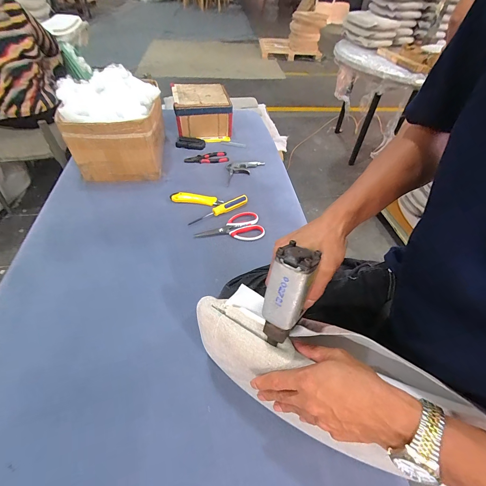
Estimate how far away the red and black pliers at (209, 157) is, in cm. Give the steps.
Edge pixels: (183, 160), (227, 156)
Real size across the view ≈ 15.9 cm
Size in the image = √((227 − 183)² + (160 − 156)²) = 44 px
Focal length ≈ 260 px
Depth = focal length × real size ÷ size in the image = 260 × 15.9 ÷ 44 = 94.0 cm
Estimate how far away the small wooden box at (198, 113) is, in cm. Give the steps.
Edge pixels: (173, 109), (232, 109)
Real size across the view ≈ 24.1 cm
Size in the image = 232 − 173 = 59 px
Depth = focal length × real size ÷ size in the image = 260 × 24.1 ÷ 59 = 106.2 cm
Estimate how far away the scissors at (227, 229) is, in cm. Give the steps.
Edge pixels: (194, 234), (261, 238)
Real size across the view ≈ 18.4 cm
Size in the image = √((261 − 194)² + (238 − 234)²) = 67 px
Depth = focal length × real size ÷ size in the image = 260 × 18.4 ÷ 67 = 71.4 cm
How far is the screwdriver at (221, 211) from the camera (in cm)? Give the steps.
Edge pixels: (188, 223), (247, 198)
Real size across the view ≈ 18.7 cm
Size in the image = √((247 − 188)² + (223 − 198)²) = 64 px
Depth = focal length × real size ÷ size in the image = 260 × 18.7 ÷ 64 = 76.0 cm
